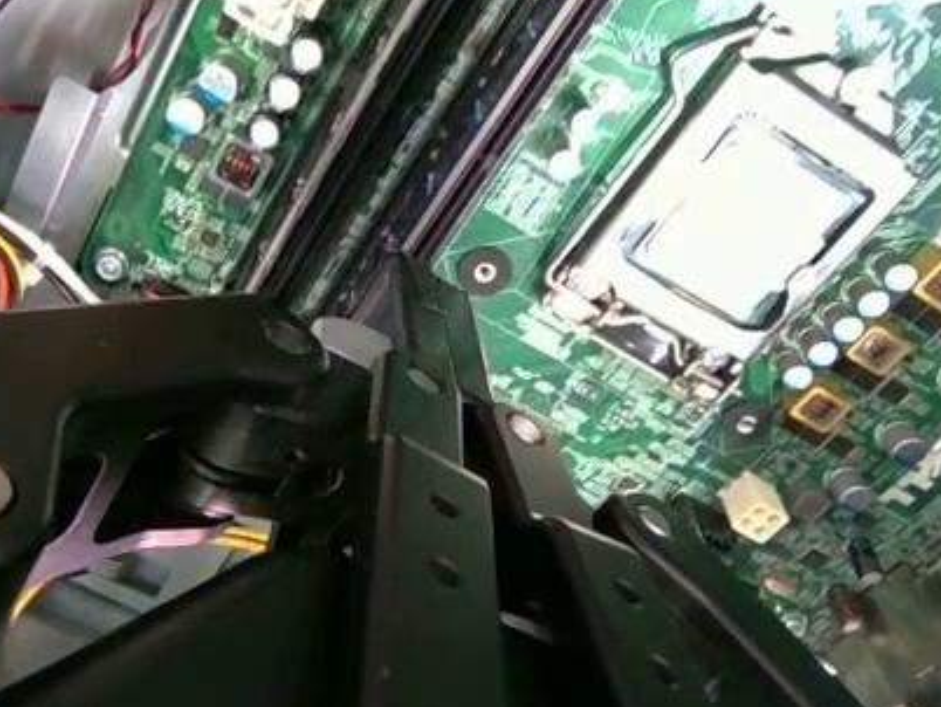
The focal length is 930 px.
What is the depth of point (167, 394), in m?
0.10
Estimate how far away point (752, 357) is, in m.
0.21
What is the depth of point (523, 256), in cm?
20.5
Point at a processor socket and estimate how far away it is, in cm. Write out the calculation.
Pixel: (759, 183)
Opposite edges: (640, 358), (824, 96)
Apparent size = √((824 − 640)² + (358 − 96)²) = 320 px
True size ≈ 6.6 cm
Distance from the camera = focal length × true size / apparent size = 930 × 6.6 / 320 = 19.2 cm
